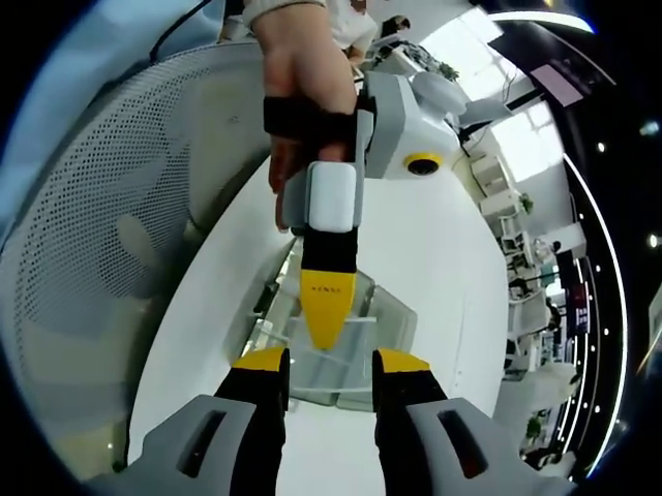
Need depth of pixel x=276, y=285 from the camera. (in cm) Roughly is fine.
20 centimetres.
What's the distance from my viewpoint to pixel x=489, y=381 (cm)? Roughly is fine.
55 centimetres.
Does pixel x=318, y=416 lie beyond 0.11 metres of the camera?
Yes.
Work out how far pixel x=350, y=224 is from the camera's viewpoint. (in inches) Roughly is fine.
4 inches.
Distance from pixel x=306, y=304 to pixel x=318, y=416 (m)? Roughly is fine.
0.22 metres.
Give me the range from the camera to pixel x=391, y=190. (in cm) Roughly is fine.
42 centimetres.
